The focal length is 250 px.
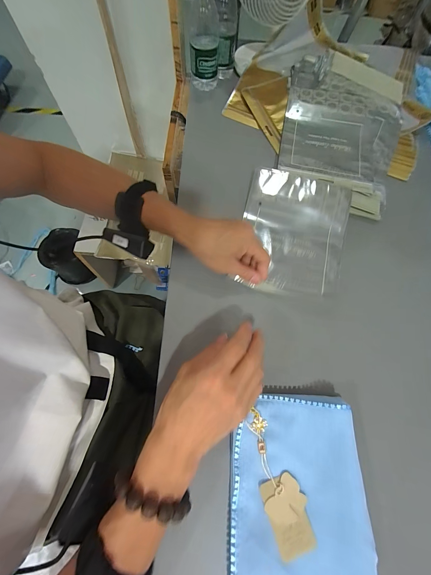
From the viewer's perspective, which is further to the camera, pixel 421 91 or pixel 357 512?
pixel 421 91

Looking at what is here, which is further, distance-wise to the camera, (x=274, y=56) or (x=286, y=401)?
(x=274, y=56)

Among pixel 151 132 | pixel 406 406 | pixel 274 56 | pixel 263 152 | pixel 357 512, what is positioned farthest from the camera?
pixel 151 132

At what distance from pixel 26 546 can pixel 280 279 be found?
0.444 metres

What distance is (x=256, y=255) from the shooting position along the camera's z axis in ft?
1.120

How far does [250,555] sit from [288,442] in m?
0.110

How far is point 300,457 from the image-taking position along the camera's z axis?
0.298 meters

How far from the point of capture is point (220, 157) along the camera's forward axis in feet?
1.770

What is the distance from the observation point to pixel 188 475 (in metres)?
0.249

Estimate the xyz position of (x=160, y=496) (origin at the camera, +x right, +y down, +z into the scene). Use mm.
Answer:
(-48, 184, 234)

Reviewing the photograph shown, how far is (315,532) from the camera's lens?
272 millimetres

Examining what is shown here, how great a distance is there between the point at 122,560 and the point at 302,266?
15.30 inches

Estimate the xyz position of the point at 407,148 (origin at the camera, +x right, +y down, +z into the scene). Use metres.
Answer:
(0.395, -0.285, 0.481)

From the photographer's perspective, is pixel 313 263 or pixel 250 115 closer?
pixel 313 263

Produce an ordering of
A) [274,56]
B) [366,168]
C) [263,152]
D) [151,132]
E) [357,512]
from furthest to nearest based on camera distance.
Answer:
1. [151,132]
2. [274,56]
3. [263,152]
4. [366,168]
5. [357,512]

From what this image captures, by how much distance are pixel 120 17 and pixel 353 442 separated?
0.833 metres

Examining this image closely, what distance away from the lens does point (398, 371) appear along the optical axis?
1.181ft

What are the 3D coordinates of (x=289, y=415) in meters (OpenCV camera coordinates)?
(0.093, 0.157, 0.314)

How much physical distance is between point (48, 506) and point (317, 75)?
0.858 meters

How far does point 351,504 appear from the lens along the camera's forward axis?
0.274 meters

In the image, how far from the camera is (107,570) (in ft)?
0.700

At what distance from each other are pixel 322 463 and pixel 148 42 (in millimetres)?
796

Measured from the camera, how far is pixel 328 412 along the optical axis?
0.305 meters
